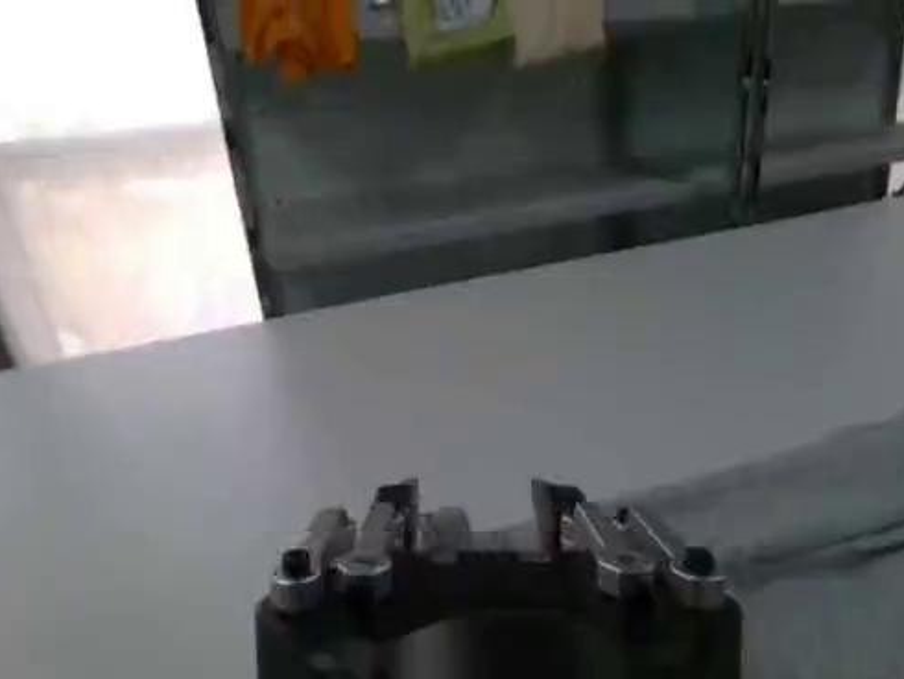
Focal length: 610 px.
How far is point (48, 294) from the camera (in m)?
1.558
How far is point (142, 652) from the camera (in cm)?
24.0
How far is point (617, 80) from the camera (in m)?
1.491
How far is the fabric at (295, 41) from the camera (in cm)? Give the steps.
Actual span ~ 17.8 cm
Edge pixels: (244, 41), (356, 41)
Span in pixels = 356 - 244 = 112 px
Depth = focal length * actual span / span in pixels = 610 * 17.8 / 112 = 96.9 cm
